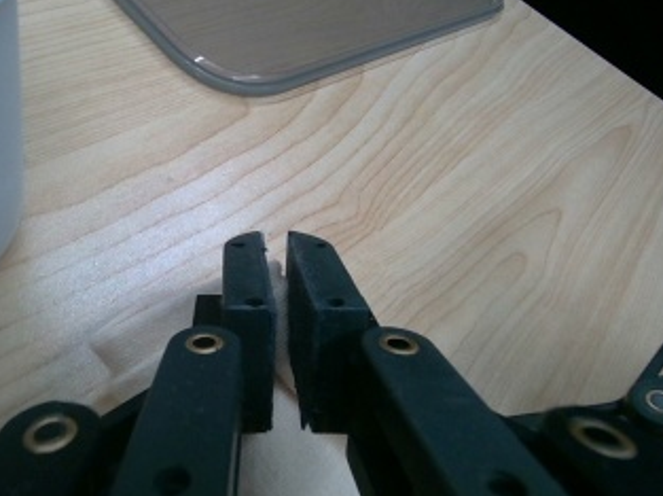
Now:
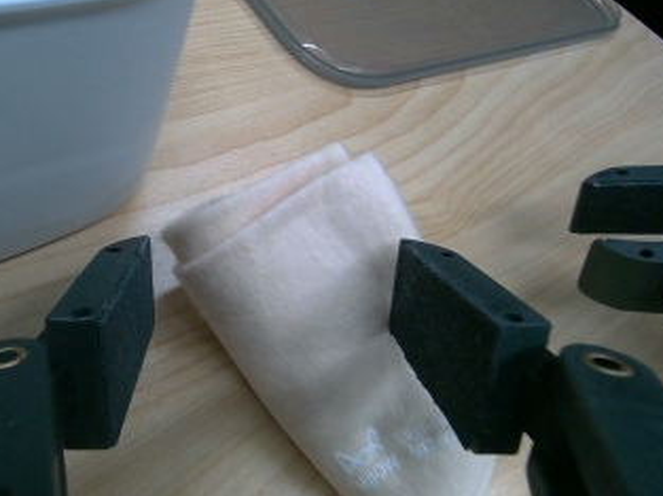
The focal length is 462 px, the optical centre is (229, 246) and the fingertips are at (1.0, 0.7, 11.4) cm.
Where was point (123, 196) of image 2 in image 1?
out of view
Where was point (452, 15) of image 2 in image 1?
[345, 11]
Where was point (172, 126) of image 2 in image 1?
[54, 162]
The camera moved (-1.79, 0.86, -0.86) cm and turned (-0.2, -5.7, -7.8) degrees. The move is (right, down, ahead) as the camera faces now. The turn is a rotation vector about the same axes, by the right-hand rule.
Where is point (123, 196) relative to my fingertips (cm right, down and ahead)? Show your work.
In image 1: out of view, so can't triangulate
Estimated depth ≈ 13.1 cm
Right of the camera = (x - centre x) × depth / focal length = (123 - 229) × 13.1 / 462 = -3.0 cm
Down from the camera = (y - centre y) × depth / focal length = (196 - 246) × 13.1 / 462 = -1.4 cm
From the fingertips = (right, down, depth) - fingertips = (-3.0, -1.4, 13.1) - (1.0, 0.7, 11.4) = (-4.0, -2.1, 1.7) cm
If I closed now, would that point be between the fingertips? no
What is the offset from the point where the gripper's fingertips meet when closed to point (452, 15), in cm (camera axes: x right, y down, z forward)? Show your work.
In image 1: (345, 11)
Lens distortion: small
Without the rotation = (345, 11) rotated by (0.2, 5.7, 7.8) degrees = (428, 23)
Shift in x = 428 - 452 = -24 px
Pixels from centre = 428 - 229 = 199 px
Depth = (focal length × move right - pixels from centre × move ahead) / shift = (462 × (-1.79) - 199 × (-0.86)) / (-24) = (-826.98 - (-171.14)) / (-24) = -655.84 / (-24) = 27.3 cm
Right of the camera ≈ 13.3 cm
Down from the camera ≈ -13.8 cm
From the fingertips = (right, down, depth) - fingertips = (13.3, -13.8, 27.3) - (1.0, 0.7, 11.4) = (12.3, -14.5, 15.9) cm
If I closed now, would that point be between the fingertips? no
